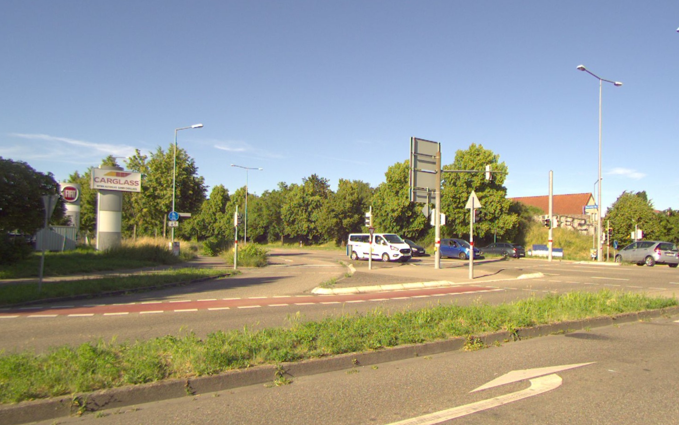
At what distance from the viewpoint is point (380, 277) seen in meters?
16.9

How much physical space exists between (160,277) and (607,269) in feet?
67.7

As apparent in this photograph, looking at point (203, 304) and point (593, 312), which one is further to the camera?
point (203, 304)

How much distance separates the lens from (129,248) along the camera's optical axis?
26.1m

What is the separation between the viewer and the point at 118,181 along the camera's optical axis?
32591 millimetres

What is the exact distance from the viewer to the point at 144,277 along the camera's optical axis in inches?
621

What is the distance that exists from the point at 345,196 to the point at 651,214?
4153 cm

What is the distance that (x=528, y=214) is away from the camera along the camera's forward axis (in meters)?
60.0

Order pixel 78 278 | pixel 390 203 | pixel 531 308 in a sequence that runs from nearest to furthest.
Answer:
1. pixel 531 308
2. pixel 78 278
3. pixel 390 203

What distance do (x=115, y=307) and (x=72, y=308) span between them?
0.89m

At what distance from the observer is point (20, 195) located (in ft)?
64.6

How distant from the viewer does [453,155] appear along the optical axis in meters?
56.3

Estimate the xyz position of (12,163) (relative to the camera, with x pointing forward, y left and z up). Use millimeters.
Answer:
(19836, 14488, 2083)

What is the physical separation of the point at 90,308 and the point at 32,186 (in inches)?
528

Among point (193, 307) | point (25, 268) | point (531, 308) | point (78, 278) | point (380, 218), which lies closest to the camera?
point (531, 308)

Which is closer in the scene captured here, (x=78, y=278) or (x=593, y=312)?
(x=593, y=312)

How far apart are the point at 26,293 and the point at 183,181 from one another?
23.3 meters

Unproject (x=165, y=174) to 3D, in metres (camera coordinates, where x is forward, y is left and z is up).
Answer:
(33.30, 12.87, 2.71)

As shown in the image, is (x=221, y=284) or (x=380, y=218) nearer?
(x=221, y=284)

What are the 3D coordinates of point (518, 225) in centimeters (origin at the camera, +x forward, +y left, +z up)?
(5634, -2172, -152)

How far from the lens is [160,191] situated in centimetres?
3290

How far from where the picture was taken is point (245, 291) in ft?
44.7

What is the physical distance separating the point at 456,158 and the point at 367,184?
21.1 m
